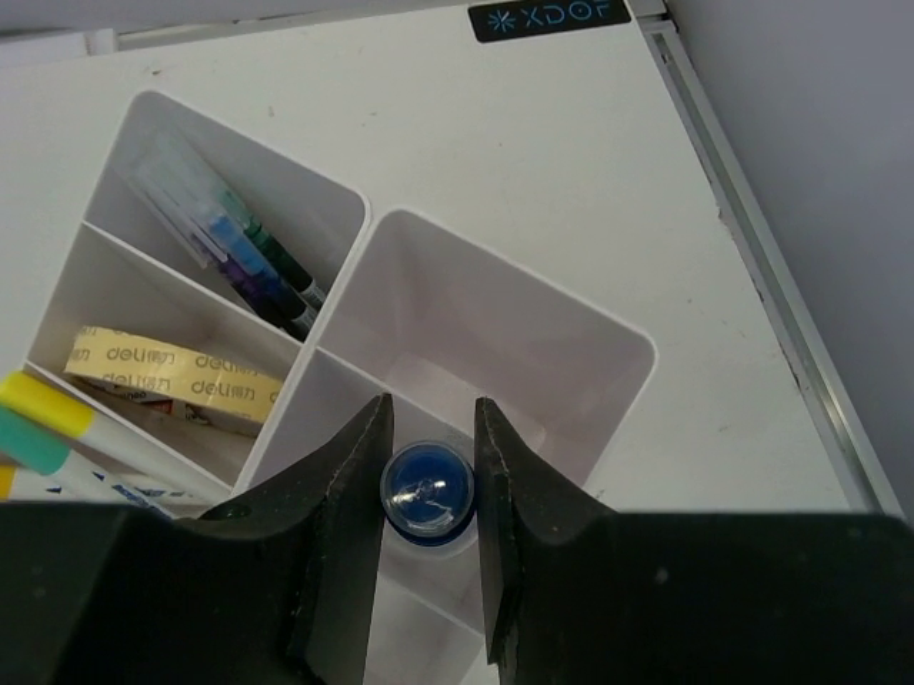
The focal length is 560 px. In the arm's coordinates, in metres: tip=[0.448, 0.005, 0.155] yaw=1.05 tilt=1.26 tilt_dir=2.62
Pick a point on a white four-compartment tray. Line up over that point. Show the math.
White four-compartment tray: pixel (433, 321)
Where the gripper would land: (435, 434)
Gap right in the picture ≈ -0.003 m
Gap up in the picture ≈ 0.058 m
Picture right, in the arm's axes = (cos(yaw), sin(yaw)) = (cos(1.05), sin(1.05)) = (0.498, 0.867)
Picture up, in the arm's axes = (-sin(yaw), cos(yaw)) = (-0.867, 0.498)
Move = gap right × picture right + gap up × picture up = -0.003 × (0.498, 0.867) + 0.058 × (-0.867, 0.498) = (-0.052, 0.026) m
New position = tip + move = (0.448, 0.005) + (-0.052, 0.026) = (0.396, 0.031) m
Distance to move = √((-0.052)² + 0.026²) = 0.058 m
Already lined up (within 0.02 m)? 0.058 ≥ 0.02, so no
